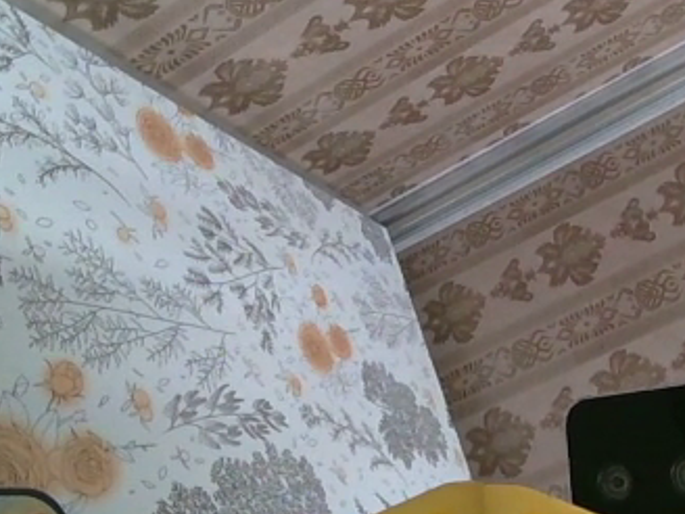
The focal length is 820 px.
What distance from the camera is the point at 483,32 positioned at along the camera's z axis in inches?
26.26

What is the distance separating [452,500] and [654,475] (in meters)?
0.114

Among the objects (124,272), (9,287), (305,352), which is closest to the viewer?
(9,287)

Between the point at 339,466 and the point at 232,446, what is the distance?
0.108 meters

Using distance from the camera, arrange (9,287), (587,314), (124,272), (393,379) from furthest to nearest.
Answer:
1. (587,314)
2. (393,379)
3. (124,272)
4. (9,287)

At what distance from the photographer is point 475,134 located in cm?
80.5

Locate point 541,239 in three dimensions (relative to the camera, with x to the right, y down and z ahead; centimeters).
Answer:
(20.3, -1.8, 81.1)

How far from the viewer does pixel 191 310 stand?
0.490 m

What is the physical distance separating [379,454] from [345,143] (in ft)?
0.965

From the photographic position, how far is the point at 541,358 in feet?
2.552

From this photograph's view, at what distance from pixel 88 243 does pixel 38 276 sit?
4.5cm

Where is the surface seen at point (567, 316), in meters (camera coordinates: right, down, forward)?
(0.219, 0.058, 0.775)

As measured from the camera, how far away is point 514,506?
0.082 m

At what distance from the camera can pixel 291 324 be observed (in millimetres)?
583

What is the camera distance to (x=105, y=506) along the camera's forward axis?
37.1 centimetres

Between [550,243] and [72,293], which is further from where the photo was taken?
[550,243]

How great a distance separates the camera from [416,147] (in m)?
0.797

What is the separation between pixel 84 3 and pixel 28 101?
12.0 centimetres

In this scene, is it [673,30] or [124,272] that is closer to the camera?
[124,272]

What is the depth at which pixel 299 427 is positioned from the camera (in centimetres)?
53.0

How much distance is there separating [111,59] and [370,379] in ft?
0.981

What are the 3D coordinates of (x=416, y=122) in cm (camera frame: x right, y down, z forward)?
(7.0, -12.6, 75.6)

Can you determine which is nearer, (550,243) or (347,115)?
(347,115)
